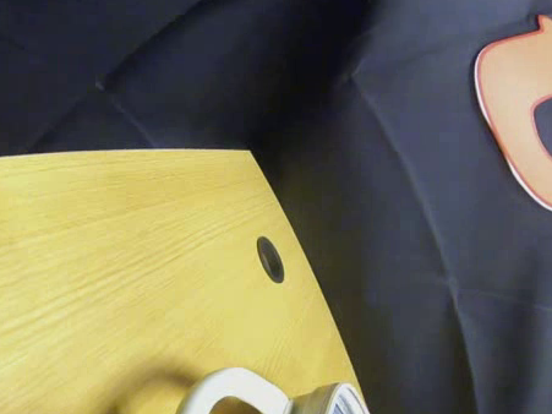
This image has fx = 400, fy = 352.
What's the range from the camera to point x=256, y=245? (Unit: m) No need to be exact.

0.38

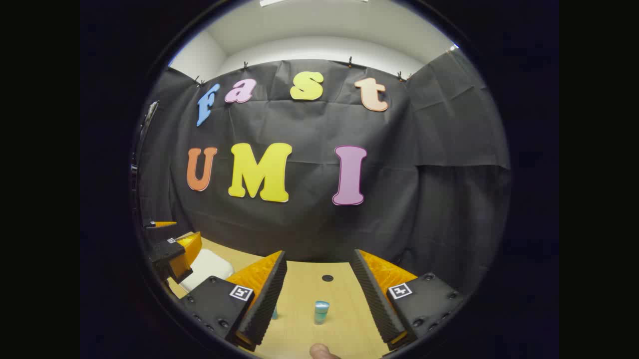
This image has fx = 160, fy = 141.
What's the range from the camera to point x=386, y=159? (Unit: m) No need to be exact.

0.79

